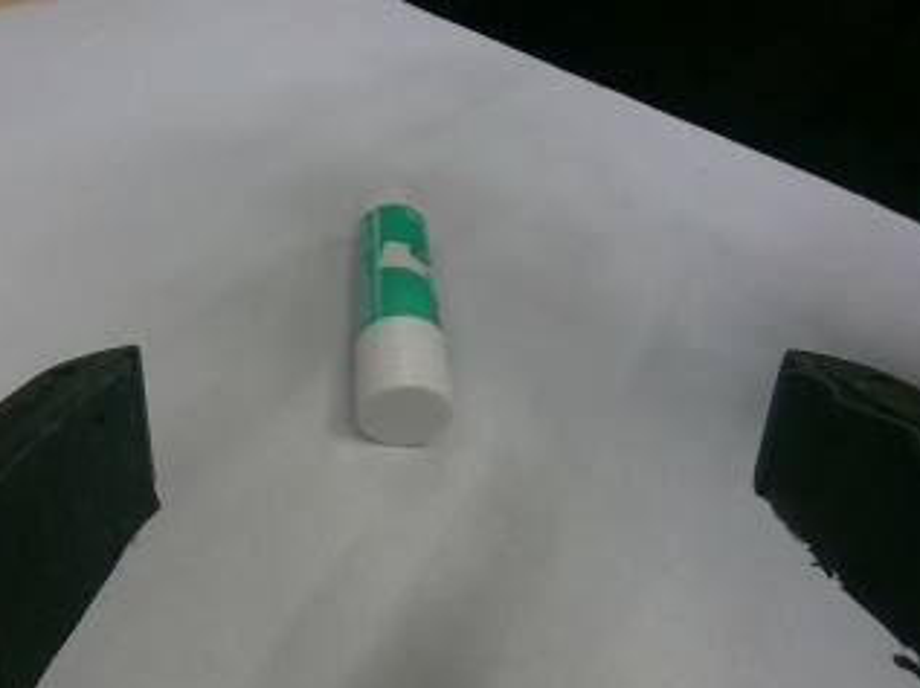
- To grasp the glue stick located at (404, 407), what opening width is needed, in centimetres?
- Around 2.1 centimetres, I'd say.
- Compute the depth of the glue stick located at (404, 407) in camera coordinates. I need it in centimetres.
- It's roughly 16.4 centimetres from the lens.
